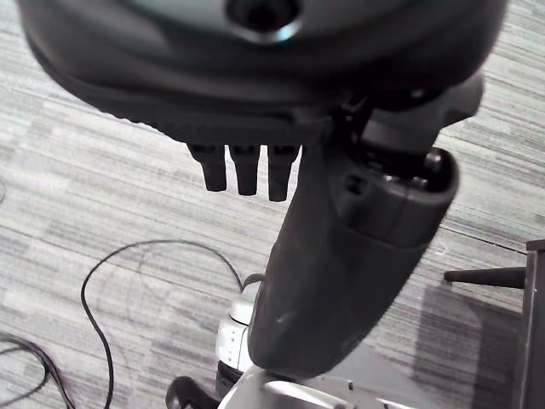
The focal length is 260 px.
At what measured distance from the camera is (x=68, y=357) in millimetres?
525

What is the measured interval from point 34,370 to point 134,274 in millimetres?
264

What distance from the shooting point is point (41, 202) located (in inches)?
23.69

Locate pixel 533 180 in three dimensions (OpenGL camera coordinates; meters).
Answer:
(0.686, 0.088, -0.675)

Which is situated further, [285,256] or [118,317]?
[118,317]

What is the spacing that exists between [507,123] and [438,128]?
0.915 m

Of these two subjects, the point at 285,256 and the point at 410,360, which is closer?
the point at 285,256

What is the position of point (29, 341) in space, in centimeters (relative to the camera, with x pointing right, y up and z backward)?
(-51.1, -26.7, -52.7)

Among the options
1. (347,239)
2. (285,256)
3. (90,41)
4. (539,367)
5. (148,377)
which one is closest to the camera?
(90,41)

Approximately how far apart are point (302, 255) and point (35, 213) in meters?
0.758

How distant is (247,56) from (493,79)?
1.004 metres

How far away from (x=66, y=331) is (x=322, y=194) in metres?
0.694

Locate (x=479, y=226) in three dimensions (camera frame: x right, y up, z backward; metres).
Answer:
(0.511, -0.032, -0.640)

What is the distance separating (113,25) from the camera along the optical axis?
0.140 feet

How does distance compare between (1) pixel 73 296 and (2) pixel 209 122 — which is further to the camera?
(1) pixel 73 296

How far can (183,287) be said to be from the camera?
56.8 cm

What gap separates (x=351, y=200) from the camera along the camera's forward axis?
0.067 meters

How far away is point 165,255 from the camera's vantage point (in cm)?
58.4

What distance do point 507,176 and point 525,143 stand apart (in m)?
0.125

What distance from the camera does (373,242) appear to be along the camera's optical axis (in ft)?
0.235

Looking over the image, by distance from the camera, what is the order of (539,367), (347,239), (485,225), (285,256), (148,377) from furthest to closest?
(485,225) > (148,377) > (539,367) > (285,256) > (347,239)

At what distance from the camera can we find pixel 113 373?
525 millimetres

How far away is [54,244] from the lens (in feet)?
1.903
